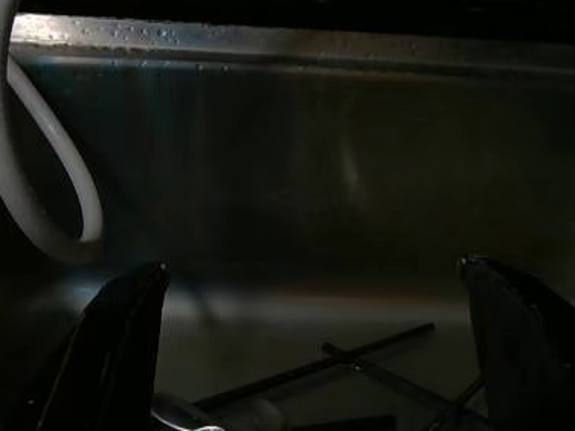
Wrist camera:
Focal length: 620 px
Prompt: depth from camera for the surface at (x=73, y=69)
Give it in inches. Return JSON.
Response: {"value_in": 14.1}

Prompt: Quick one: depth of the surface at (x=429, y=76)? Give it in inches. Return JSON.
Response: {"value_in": 15.1}

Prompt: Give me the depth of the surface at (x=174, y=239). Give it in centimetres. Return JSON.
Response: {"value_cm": 43.4}

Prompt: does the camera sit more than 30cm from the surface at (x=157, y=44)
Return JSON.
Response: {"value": true}

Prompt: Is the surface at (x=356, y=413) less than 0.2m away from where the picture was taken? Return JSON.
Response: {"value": false}

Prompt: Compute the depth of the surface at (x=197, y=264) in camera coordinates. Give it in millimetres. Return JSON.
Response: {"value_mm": 450}

